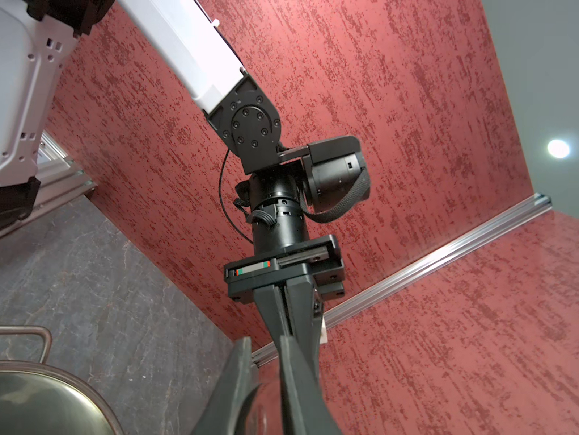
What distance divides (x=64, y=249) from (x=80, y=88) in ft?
1.11

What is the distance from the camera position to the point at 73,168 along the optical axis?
0.54m

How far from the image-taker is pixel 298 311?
17.7 cm

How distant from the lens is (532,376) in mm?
498

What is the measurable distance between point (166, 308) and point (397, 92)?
73.2 cm

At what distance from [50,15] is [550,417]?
84.9cm

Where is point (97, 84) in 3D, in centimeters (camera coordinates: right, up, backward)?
(-43.3, 27.8, -49.5)

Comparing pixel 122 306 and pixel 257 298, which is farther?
pixel 122 306

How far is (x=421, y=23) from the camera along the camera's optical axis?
21.02 inches

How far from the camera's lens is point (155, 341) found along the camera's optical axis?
0.51 metres

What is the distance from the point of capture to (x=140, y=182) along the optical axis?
23.21 inches

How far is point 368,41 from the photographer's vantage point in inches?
21.03

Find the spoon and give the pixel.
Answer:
(257,406)

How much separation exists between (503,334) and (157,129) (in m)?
0.86

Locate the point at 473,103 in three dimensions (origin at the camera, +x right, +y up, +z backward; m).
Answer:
(0.419, 0.247, -0.612)

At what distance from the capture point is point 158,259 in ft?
2.23

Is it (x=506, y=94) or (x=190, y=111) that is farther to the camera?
(x=506, y=94)

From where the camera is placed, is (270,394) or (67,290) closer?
(270,394)
